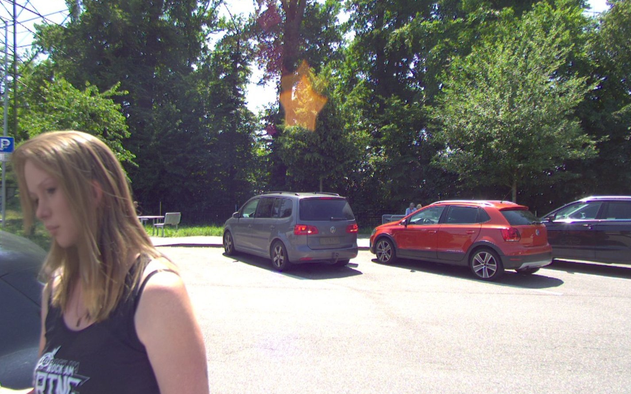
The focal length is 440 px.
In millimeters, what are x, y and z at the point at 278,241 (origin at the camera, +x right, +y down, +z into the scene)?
(-770, 904, 9170)

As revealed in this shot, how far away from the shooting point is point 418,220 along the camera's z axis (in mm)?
10211

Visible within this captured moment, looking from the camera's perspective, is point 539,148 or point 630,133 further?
point 630,133

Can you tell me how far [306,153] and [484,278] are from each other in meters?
10.7

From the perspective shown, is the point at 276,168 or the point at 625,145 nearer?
the point at 625,145

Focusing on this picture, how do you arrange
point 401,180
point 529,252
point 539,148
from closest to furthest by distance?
point 529,252 < point 539,148 < point 401,180

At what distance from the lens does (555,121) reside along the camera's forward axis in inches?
734

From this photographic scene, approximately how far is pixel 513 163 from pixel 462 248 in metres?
11.4

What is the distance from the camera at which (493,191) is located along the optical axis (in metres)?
23.7

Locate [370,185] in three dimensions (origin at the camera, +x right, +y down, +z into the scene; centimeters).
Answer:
(310, -60, 2517)

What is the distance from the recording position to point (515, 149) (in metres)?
17.5

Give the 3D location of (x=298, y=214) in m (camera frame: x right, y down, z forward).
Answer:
(-0.33, 0.34, 8.79)

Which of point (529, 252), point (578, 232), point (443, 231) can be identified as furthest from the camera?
point (578, 232)

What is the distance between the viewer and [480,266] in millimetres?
8754

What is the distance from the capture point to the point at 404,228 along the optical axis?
10147mm

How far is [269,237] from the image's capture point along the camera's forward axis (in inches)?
376

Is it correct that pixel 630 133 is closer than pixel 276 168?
Yes

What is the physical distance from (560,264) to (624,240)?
144 centimetres

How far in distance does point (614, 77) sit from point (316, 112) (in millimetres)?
14652

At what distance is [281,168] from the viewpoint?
89.6ft

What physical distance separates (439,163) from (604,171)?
25.8 feet

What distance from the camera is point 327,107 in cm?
1892

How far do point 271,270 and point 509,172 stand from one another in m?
13.8
